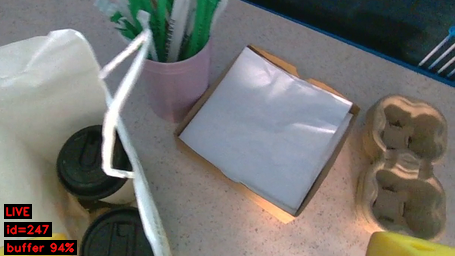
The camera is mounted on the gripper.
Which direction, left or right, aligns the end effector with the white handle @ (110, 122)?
left
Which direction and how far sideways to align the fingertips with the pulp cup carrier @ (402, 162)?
right: 10.2 in
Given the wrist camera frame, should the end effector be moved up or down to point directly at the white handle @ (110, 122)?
up
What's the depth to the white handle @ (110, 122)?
5.3 in
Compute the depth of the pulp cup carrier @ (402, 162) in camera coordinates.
16.0 in
